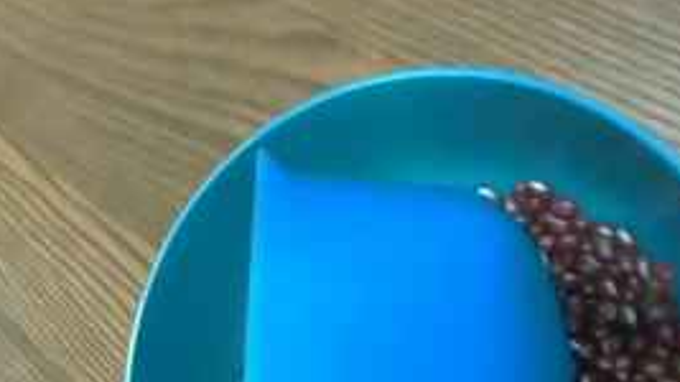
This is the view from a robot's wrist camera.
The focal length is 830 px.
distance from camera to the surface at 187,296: 244 millimetres.
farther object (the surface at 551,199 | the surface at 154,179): The surface at 154,179.
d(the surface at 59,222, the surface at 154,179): 58 millimetres.
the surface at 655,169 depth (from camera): 191 millimetres.
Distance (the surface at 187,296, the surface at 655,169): 132 millimetres.
